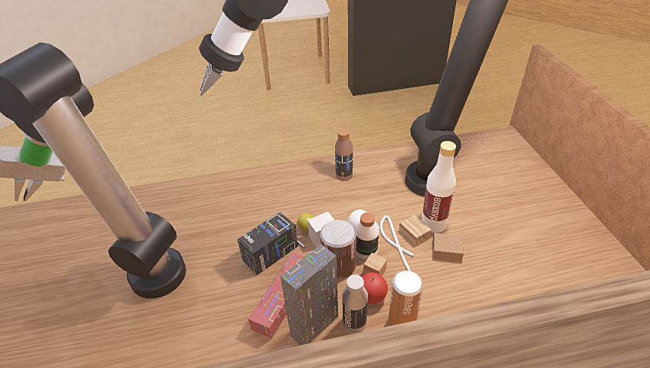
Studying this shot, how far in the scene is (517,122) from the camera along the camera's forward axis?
1303mm

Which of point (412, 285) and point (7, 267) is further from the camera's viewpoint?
point (7, 267)

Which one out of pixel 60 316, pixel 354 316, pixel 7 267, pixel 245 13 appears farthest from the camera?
pixel 7 267

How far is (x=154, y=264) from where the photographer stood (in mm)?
873

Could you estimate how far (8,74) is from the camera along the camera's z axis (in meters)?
0.619

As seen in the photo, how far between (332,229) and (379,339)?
2.060ft

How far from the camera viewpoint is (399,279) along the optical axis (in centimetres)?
77.8

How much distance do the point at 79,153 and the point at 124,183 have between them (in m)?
0.103

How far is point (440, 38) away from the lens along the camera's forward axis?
8.477 feet

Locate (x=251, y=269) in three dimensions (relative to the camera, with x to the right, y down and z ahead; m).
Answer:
(-0.162, 0.187, 0.972)

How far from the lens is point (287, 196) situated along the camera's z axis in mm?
1139

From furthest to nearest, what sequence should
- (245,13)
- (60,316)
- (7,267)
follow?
(7,267), (60,316), (245,13)

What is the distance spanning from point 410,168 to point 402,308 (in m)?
0.456

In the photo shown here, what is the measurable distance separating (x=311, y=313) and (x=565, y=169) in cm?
77.0

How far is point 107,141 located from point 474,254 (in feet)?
7.125

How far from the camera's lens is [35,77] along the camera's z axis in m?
0.640

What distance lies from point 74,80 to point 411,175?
30.01 inches

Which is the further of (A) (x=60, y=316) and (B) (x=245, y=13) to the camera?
(A) (x=60, y=316)

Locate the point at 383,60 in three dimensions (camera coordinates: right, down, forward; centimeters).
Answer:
(34.4, -72.2, 260.2)

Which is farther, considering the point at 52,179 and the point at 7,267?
the point at 7,267

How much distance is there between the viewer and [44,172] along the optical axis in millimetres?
881

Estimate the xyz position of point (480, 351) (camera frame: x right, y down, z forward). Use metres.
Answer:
(0.101, 0.108, 0.287)

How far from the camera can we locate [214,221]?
42.68 inches
